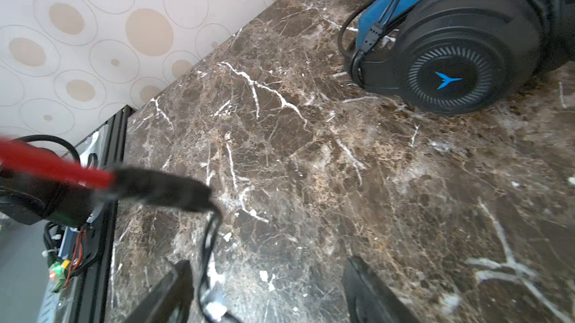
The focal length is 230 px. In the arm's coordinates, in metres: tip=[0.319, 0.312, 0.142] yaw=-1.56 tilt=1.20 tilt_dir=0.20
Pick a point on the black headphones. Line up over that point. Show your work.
Black headphones: pixel (493, 22)
Going straight down, the gripper lands at: (334, 302)
Error right in the image: about 0.155 m
Error up in the image: about 0.133 m
Image right, in the arm's axes = (cos(yaw), sin(yaw)) = (cos(-1.56), sin(-1.56)) = (0.011, -1.000)
Image up, in the arm's axes = (-sin(yaw), cos(yaw)) = (1.000, 0.011)
Move = error right * image right + error up * image up = 0.155 * (0.011, -1.000) + 0.133 * (1.000, 0.011) = (0.135, -0.154) m
Goal = tip + move = (0.319, 0.312) + (0.135, -0.154) = (0.454, 0.158) m
Distance to move = sqrt(0.135^2 + (-0.154)^2) = 0.205 m
Lined up before the move (within 0.02 m)? 0.205 >= 0.02, so no
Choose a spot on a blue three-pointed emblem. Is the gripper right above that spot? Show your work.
Blue three-pointed emblem: pixel (446, 78)
Going straight down, the gripper lands at: (334, 302)
Error right in the image: about 0.130 m
Error up in the image: about 0.133 m
Image right, in the arm's axes = (cos(yaw), sin(yaw)) = (cos(-1.56), sin(-1.56)) = (0.011, -1.000)
Image up, in the arm's axes = (-sin(yaw), cos(yaw)) = (1.000, 0.011)
Move = error right * image right + error up * image up = 0.130 * (0.011, -1.000) + 0.133 * (1.000, 0.011) = (0.134, -0.129) m
Goal = tip + move = (0.319, 0.312) + (0.134, -0.129) = (0.453, 0.183) m
Distance to move = sqrt(0.134^2 + (-0.129)^2) = 0.186 m
Lined up (within 0.02 m)? 0.186 >= 0.02, so no
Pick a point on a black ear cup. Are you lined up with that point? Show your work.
Black ear cup: pixel (466, 47)
Going straight down, the gripper lands at: (334, 302)
Error right in the image: about 0.140 m
Error up in the image: about 0.131 m
Image right, in the arm's axes = (cos(yaw), sin(yaw)) = (cos(-1.56), sin(-1.56)) = (0.011, -1.000)
Image up, in the arm's axes = (-sin(yaw), cos(yaw)) = (1.000, 0.011)
Move = error right * image right + error up * image up = 0.140 * (0.011, -1.000) + 0.131 * (1.000, 0.011) = (0.133, -0.139) m
Goal = tip + move = (0.319, 0.312) + (0.133, -0.139) = (0.452, 0.173) m
Distance to move = sqrt(0.133^2 + (-0.139)^2) = 0.192 m
Lined up (within 0.02 m)? 0.192 >= 0.02, so no
